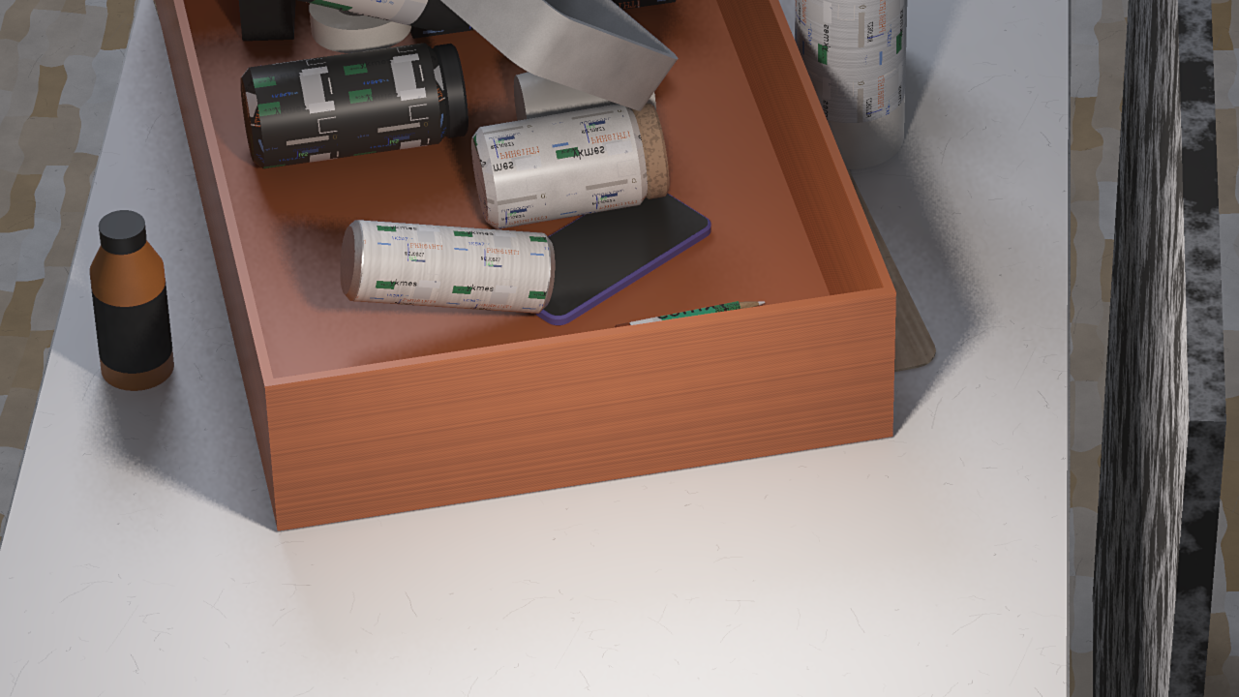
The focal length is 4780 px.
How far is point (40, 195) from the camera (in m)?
4.558
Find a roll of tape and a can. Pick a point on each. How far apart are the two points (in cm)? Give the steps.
Roll of tape: pixel (353, 30), depth ≈ 329.2 cm
Can: pixel (446, 266), depth ≈ 310.6 cm
Difference across the image ≈ 18.0 cm
Depth difference = 329.2 - 310.6 = 18.6 cm
Total distance = √(difference across the image² + depth difference²) = √(18.0² + 18.6²) = 25.9 cm
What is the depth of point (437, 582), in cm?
298.0
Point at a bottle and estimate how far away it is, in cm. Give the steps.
Position in the image: (131, 305)
Edge pixels: (92, 304), (167, 296)
Size in the image = √((167 - 92)² + (304 - 296)²) = 75 px
Actual size ≈ 4.8 cm
Depth = focal length · actual size / size in the image = 4780 · 4.8 / 75 = 305.9 cm
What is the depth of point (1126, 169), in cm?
362.9
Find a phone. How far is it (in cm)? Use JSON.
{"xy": [617, 252], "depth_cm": 320.6}
